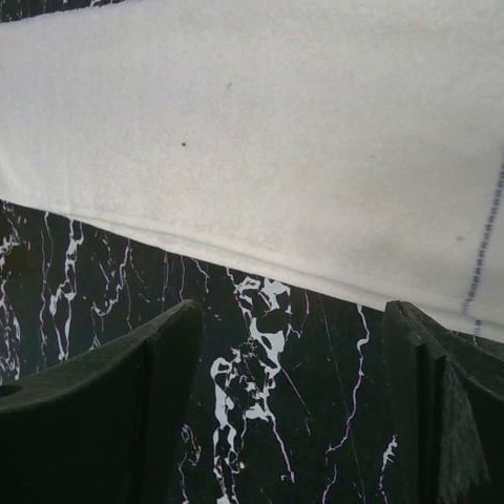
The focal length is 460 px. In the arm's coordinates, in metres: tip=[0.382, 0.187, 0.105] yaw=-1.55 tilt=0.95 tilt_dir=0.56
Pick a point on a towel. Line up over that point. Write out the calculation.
Towel: at (447, 154)
Going straight down, the gripper lands at: (402, 275)
Error right in the image ≈ 0.022 m
Error up in the image ≈ 0.057 m
Image right, in the arm's axes = (cos(yaw), sin(yaw)) = (cos(-1.55), sin(-1.55)) = (0.021, -1.000)
Image up, in the arm's axes = (-sin(yaw), cos(yaw)) = (1.000, 0.021)
Move = error right × image right + error up × image up = 0.022 × (0.021, -1.000) + 0.057 × (1.000, 0.021) = (0.057, -0.021) m
New position = tip + move = (0.382, 0.187) + (0.057, -0.021) = (0.439, 0.166) m
Distance to move = √(0.057² + (-0.021)²) = 0.061 m
Lined up already (within 0.02 m)? 0.061 ≥ 0.02, so no
